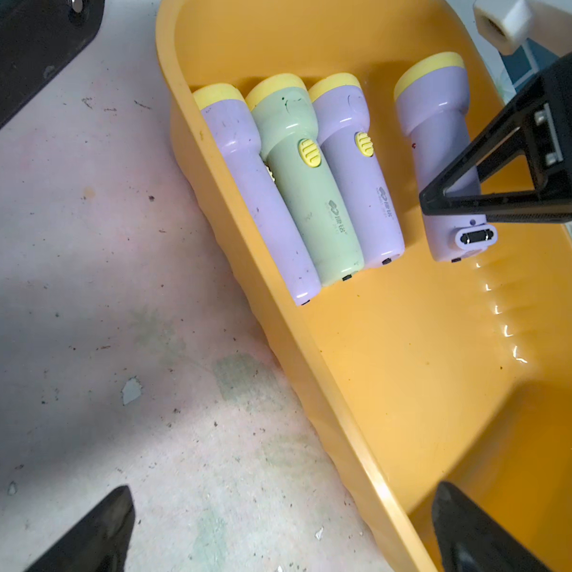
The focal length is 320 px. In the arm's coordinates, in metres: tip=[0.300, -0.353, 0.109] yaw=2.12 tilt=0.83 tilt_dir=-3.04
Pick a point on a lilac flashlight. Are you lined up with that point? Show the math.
Lilac flashlight: at (437, 134)
Spot straight below the gripper: (208, 445)
Error right in the image ≈ 0.130 m
Error up in the image ≈ 0.188 m
Image right, in the arm's axes = (cos(yaw), sin(yaw)) = (cos(2.12), sin(2.12)) = (-0.522, 0.853)
Image up, in the arm's axes = (-sin(yaw), cos(yaw)) = (-0.853, -0.522)
Move = error right × image right + error up × image up = 0.130 × (-0.522, 0.853) + 0.188 × (-0.853, -0.522) = (-0.228, 0.013) m
Target = tip + move = (0.300, -0.353) + (-0.228, 0.013) = (0.072, -0.340) m
Length of the move = √((-0.228)² + 0.013²) = 0.228 m
Lined up (within 0.02 m)? 0.228 ≥ 0.02, so no
